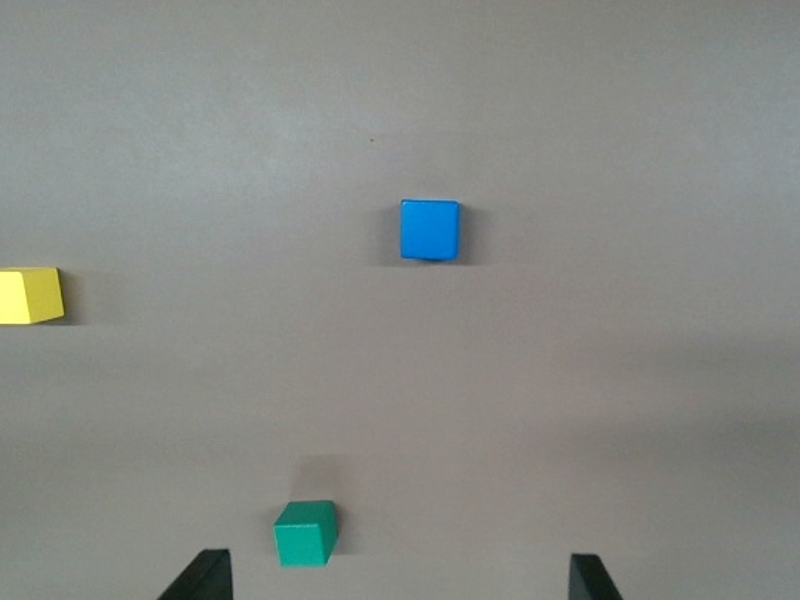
tool tip to the blue block at column 429, row 222, distance please
Answer in cm. Leave out the unit.
=> 37.7
